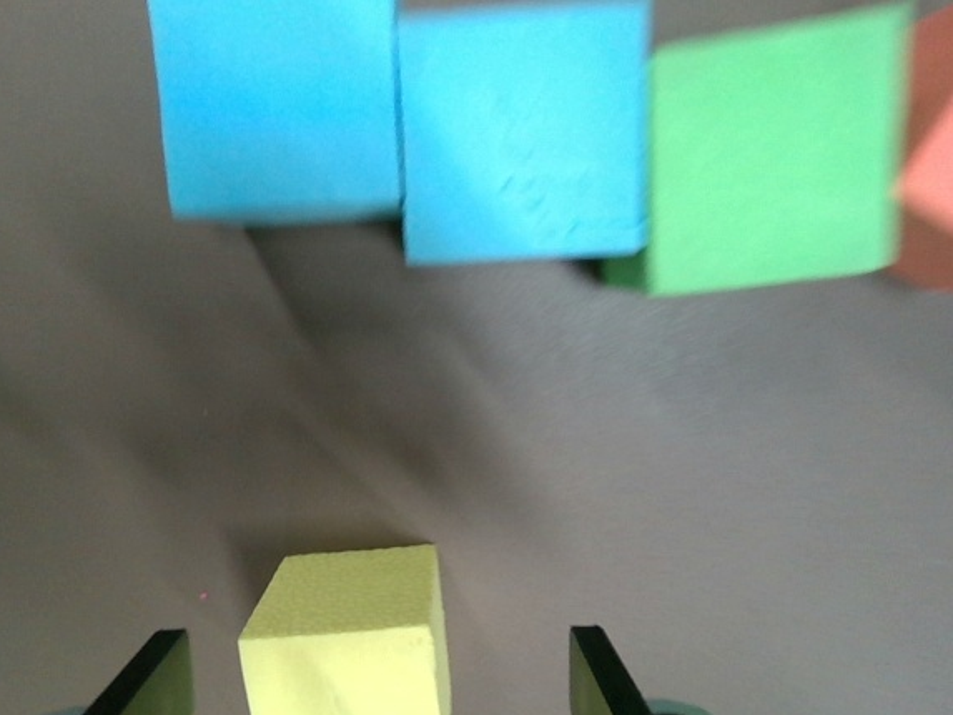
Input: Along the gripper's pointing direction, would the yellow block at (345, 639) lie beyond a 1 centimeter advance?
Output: Yes
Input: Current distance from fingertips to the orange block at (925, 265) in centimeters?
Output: 19.3 centimeters away.
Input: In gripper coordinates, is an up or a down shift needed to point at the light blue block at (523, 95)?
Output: In the gripper's frame, pointing straight at the light blue block at (523, 95) requires the gripper to move up.
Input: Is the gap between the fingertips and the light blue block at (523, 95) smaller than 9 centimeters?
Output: No
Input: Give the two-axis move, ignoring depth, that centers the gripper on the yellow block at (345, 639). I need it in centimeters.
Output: Adjust 1.2 centimeters to the left and 1.2 centimeters down.
